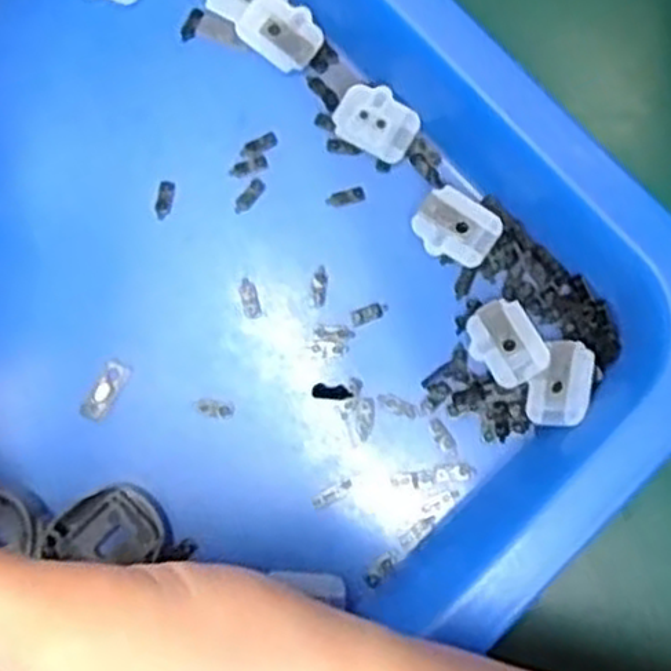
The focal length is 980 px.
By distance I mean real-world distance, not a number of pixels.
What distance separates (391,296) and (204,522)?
0.242ft

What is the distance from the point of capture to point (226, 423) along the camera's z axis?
0.856 ft

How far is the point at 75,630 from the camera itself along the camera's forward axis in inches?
7.18

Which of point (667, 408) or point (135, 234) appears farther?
point (135, 234)

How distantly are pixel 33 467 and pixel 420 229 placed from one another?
4.46 inches

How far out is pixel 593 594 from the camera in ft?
0.823

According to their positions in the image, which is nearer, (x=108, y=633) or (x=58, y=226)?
(x=108, y=633)

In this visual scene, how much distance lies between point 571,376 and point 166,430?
0.104 m

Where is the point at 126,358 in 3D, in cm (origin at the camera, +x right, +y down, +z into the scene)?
(-5.3, 0.5, 26.4)

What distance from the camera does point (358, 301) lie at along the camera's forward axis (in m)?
0.261

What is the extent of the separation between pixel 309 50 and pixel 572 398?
116mm

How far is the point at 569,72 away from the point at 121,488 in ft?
0.545

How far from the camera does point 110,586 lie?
0.189m

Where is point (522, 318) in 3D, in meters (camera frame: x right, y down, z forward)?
(0.049, -0.004, 0.250)

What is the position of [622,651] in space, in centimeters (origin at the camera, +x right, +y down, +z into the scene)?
(7.2, 7.8, 24.9)

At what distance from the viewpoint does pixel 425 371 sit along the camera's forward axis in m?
0.258

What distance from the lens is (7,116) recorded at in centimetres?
27.5

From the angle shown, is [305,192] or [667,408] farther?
[305,192]

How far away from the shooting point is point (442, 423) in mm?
256

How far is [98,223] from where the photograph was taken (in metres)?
0.269

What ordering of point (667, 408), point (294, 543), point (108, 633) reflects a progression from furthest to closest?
point (294, 543), point (667, 408), point (108, 633)

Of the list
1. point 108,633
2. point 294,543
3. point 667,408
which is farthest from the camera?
point 294,543

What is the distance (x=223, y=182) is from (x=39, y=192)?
49mm
